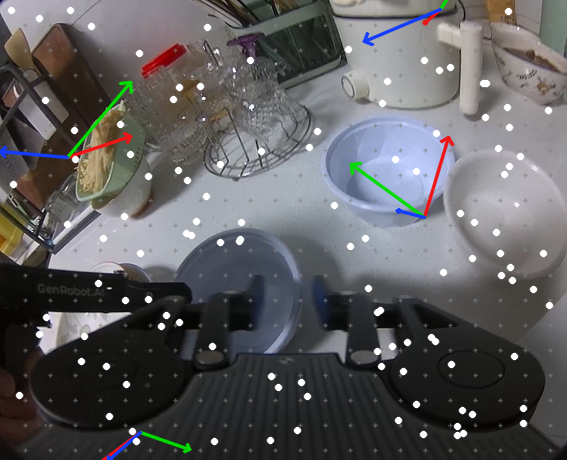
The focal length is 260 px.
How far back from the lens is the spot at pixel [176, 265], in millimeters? 285 mm
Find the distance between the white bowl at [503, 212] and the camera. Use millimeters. 182 mm
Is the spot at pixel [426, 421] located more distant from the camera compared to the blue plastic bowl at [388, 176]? No
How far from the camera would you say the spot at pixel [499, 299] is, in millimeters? 149 mm
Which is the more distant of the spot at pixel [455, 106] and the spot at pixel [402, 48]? The spot at pixel [455, 106]
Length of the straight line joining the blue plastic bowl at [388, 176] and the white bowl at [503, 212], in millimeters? 125 mm
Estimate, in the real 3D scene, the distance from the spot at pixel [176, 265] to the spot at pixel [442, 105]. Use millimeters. 399 mm
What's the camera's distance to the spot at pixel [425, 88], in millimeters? 268 mm
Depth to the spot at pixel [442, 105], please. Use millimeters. 288 mm
